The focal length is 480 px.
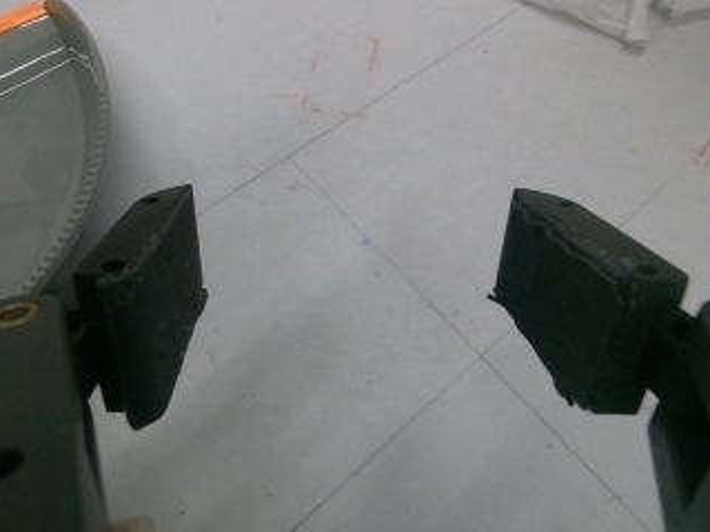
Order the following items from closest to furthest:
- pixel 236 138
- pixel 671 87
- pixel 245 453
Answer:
pixel 245 453 < pixel 236 138 < pixel 671 87

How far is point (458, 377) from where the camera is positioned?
14.2cm

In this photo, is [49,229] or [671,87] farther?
[671,87]

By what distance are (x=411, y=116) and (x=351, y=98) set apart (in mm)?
24

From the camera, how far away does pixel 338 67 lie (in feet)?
0.625

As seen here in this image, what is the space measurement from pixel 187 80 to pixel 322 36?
58 mm

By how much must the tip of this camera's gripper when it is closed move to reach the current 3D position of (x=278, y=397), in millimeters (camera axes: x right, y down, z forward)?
(-19, 42, 27)

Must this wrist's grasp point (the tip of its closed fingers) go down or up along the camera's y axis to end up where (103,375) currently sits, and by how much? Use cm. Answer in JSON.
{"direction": "down", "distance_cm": 2.3}

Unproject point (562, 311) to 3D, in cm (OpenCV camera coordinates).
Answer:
(3.8, 0.8, 9.0)

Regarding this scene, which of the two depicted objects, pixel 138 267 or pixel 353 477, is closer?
pixel 138 267

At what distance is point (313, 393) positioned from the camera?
137 mm

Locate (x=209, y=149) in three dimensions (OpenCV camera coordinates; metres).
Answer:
(-0.052, -0.042, 0.169)

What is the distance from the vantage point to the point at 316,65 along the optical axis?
0.190m

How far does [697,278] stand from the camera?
16.1 centimetres

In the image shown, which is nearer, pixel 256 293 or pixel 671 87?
pixel 256 293

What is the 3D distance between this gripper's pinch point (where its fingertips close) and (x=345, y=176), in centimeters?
6.7

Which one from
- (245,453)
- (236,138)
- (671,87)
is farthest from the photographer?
(671,87)

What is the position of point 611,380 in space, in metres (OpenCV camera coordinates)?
(0.042, 0.019, 0.081)

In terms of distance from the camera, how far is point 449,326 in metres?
0.149

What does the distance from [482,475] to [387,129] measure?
11.9cm

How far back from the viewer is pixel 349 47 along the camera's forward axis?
0.642ft

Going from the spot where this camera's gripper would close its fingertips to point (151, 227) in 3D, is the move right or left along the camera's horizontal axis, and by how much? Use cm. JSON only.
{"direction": "left", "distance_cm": 3.5}

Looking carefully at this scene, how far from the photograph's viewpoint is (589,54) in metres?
0.201

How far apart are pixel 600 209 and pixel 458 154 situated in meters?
0.052

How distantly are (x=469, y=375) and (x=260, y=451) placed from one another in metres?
0.063

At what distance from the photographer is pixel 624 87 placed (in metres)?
0.194
